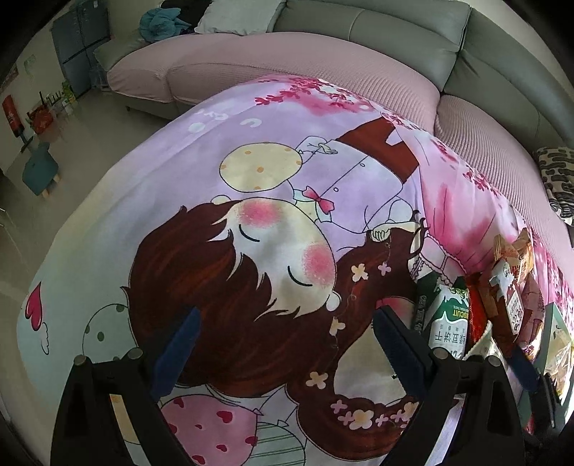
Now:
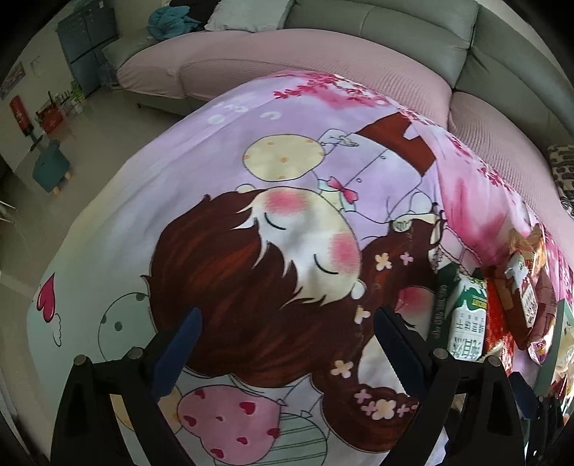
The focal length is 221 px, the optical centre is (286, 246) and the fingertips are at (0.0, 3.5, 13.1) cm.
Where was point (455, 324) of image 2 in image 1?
[434, 336]
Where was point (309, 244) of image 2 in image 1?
[283, 256]
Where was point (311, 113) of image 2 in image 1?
[292, 120]
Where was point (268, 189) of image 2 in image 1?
[243, 200]
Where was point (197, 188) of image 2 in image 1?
[175, 199]
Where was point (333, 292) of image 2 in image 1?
[307, 304]
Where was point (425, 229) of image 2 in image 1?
[405, 238]
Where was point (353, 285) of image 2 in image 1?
[328, 297]
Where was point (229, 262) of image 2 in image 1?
[204, 275]
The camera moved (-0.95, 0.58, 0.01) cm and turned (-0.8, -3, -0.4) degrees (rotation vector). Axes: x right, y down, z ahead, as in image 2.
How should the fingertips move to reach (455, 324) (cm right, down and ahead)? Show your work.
In image 1: (434, 336)
Lens distortion: noticeable, but triangulation still works here
With the camera's turn undone = (434, 336) rotated by (0.8, 3, 0.4) degrees = (450, 337)
Disparity in y = 337 - 324 = 13 px
Pixels from centre = 337 - 246 = 91 px
Depth = (focal length * move down - pixels from centre * move ahead) / disparity = (221 * 0.58 - 91 * 0.01) / 13 = (128.18 - 0.91) / 13 = 127.27 / 13 = 9.8 cm
Right of the camera ~ 10.2 cm
Down from the camera ~ 4.7 cm
Offset = (right, down, depth) - fingertips = (10.2, 4.7, 9.8) - (0.0, 3.5, 13.1) = (10.2, 1.2, -3.3) cm
Would closing now pinch that exact spot? no
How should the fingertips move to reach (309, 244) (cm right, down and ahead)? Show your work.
In image 1: (283, 256)
Lens distortion: small
With the camera's turn undone = (283, 256) rotated by (0.8, 3, 0.4) degrees = (295, 253)
Disparity in x = 295 - 309 = -14 px
Pixels from centre = 295 - 286 = 9 px
Depth = (focal length * move right - pixels from centre * move ahead) / disparity = (221 * (-0.95) - 9 * 0.01) / (-14) = (-209.95 - 0.09) / (-14) = -210.04 / (-14) = 15.0 cm
Right of the camera = (x - centre x) * depth / focal length = (309 - 286) * 15.0 / 221 = 1.6 cm
Down from the camera = (y - centre y) * depth / focal length = (244 - 246) * 15.0 / 221 = -0.1 cm
Offset = (right, down, depth) - fingertips = (1.6, -0.1, 15.0) - (0.0, 3.5, 13.1) = (1.6, -3.6, 1.9) cm
Would closing now pinch that exact spot? no
